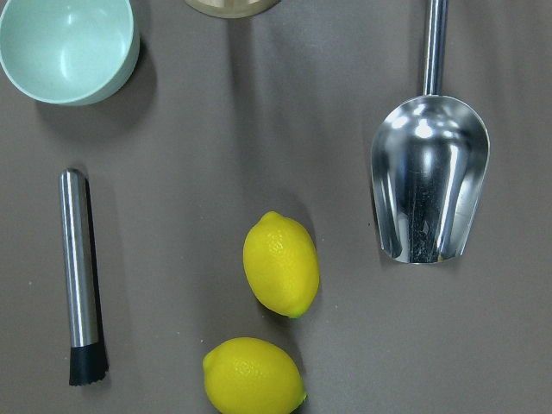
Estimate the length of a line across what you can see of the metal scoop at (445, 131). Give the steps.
True size ≈ 8.8 cm
Opposite edges: (377, 131), (486, 131)
Size in pixels = 486 - 377 = 109 px
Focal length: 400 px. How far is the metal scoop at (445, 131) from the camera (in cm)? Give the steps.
Distance = focal length · true size / size in pixels = 400 · 8.8 / 109 = 32.3 cm
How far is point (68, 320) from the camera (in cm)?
40.2
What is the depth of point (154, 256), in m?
0.40
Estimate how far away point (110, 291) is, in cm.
40.1
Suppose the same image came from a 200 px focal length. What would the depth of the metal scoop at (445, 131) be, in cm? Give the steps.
Distance = focal length · true size / size in pixels = 200 · 8.8 / 109 = 16.1 cm
